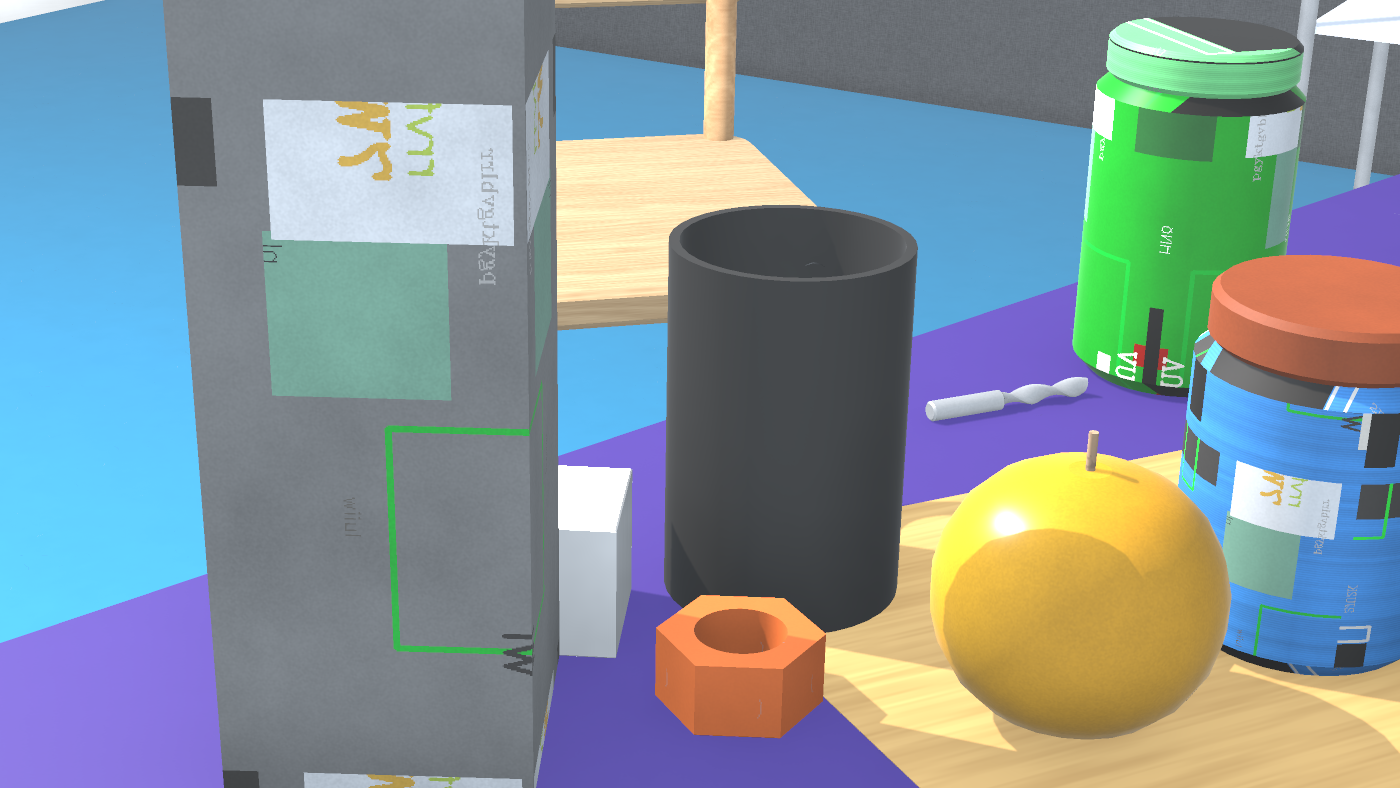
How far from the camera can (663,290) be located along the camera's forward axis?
1531 millimetres

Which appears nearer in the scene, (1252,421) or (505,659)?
(505,659)

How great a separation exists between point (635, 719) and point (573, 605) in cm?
4.0

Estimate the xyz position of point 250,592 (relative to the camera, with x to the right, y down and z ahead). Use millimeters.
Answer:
(-104, 46, 484)

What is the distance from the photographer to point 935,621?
1.743 feet

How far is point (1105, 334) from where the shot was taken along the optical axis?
2.483 feet

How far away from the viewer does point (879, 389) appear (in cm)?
56.6

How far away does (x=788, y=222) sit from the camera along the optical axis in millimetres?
607

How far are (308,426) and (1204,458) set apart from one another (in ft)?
0.802

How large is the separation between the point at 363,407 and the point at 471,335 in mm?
30

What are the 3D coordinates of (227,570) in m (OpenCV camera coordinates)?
(-0.109, 0.041, 0.482)

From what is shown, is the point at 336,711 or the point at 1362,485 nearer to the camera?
the point at 336,711

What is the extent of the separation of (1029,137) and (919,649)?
3232 millimetres

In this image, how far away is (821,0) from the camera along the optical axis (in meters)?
3.982

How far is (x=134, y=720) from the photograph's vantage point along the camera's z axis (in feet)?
1.757

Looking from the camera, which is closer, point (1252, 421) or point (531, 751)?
point (531, 751)

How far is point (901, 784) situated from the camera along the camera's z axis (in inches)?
20.26
